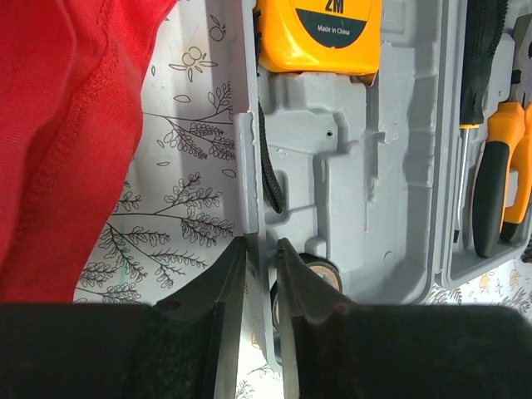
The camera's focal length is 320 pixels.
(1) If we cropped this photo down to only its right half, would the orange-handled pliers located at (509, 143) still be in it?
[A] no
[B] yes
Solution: [B]
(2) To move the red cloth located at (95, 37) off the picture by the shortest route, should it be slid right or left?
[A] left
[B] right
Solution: [A]
